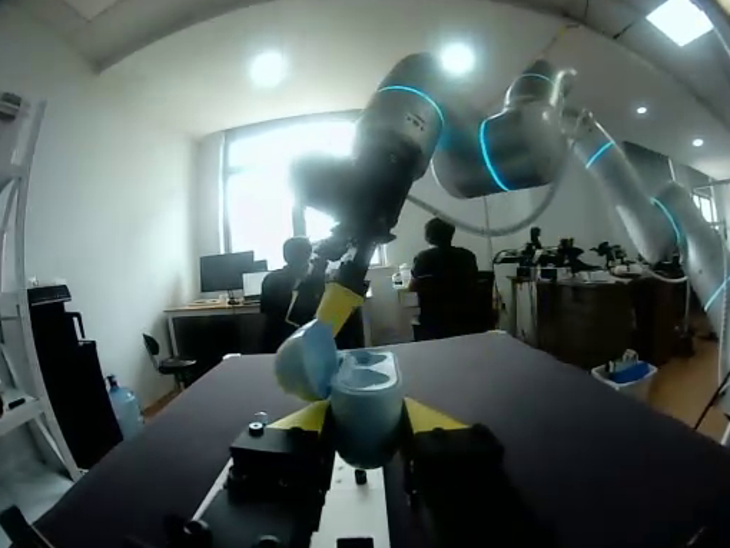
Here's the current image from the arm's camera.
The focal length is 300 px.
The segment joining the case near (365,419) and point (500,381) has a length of 38.5 centimeters.
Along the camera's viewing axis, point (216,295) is 248.4 centimeters out.
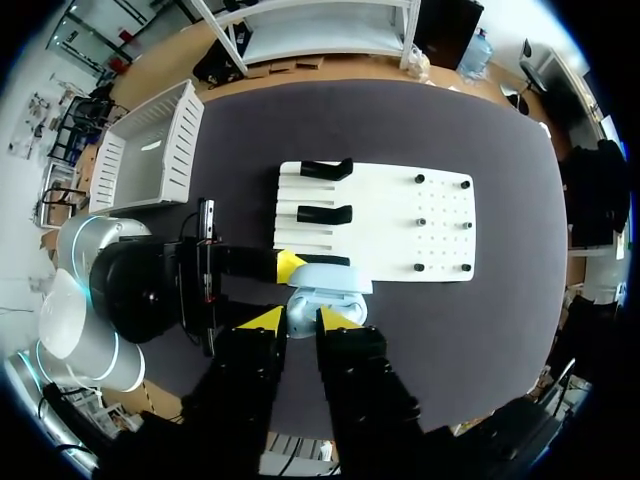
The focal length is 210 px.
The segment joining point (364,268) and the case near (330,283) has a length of 17.0 centimeters.
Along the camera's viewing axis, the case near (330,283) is 10.9 centimeters out.
